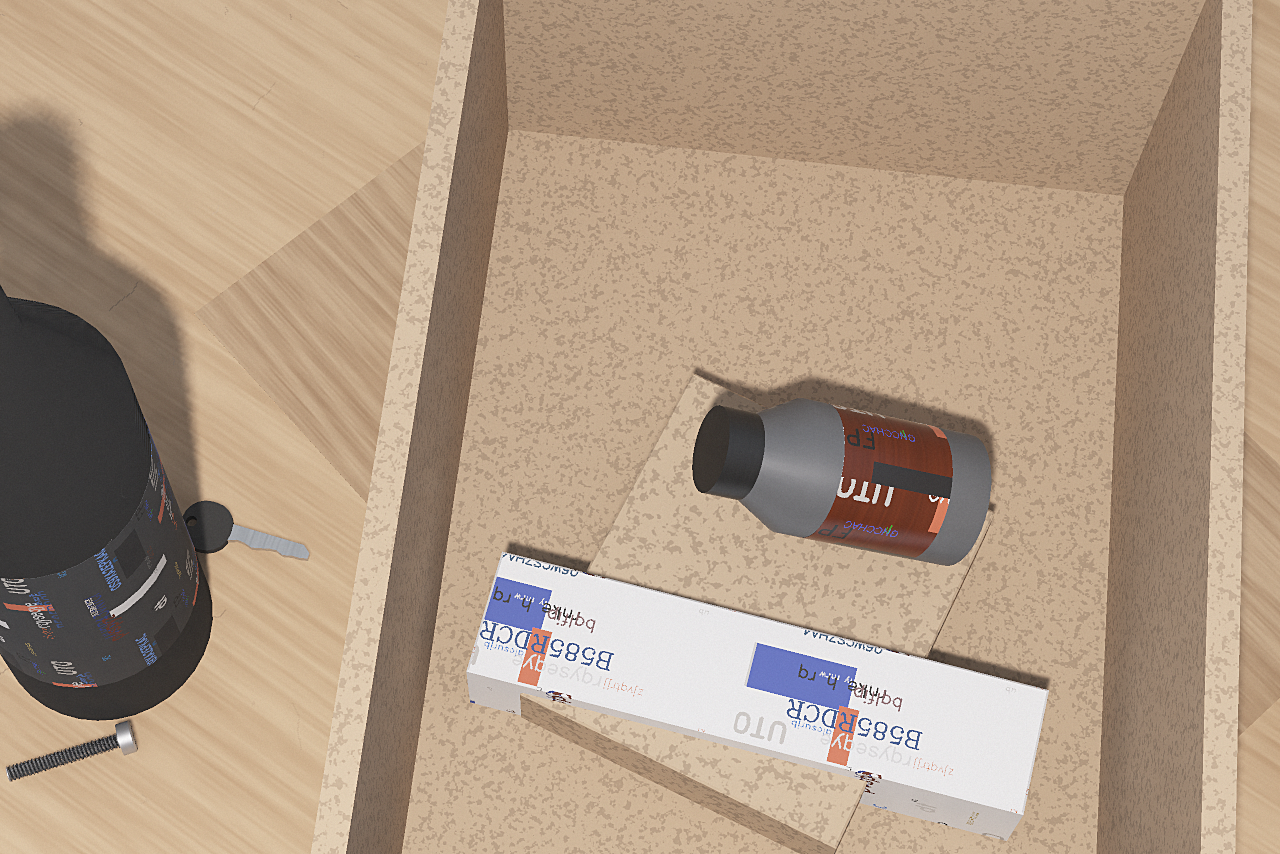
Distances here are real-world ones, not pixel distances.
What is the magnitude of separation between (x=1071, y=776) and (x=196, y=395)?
349 mm

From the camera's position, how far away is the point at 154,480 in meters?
0.804

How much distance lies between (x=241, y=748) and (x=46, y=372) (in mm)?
232

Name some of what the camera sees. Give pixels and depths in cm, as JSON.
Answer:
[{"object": "bottle", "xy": [849, 477], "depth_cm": 86.2}, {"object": "key", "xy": [225, 531], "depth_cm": 94.5}]

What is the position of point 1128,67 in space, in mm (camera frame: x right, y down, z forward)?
(173, -128, 922)

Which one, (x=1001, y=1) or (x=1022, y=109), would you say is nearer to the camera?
(x=1001, y=1)

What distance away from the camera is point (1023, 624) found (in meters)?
0.939

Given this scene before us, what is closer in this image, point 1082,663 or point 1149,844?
point 1149,844

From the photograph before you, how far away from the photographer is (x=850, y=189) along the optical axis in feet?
3.301

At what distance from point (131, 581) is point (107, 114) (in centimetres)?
26.3

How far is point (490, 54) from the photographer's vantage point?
0.901m

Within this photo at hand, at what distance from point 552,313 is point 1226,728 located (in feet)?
1.094

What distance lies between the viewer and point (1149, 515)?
34.51 inches

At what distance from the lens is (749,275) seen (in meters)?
0.991

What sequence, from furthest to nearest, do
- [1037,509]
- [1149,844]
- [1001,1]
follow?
[1037,509] → [1001,1] → [1149,844]

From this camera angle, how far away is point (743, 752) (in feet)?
2.913

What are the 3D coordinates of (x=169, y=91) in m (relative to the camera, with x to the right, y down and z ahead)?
(-0.185, -0.132, 1.019)

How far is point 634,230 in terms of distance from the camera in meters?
0.997
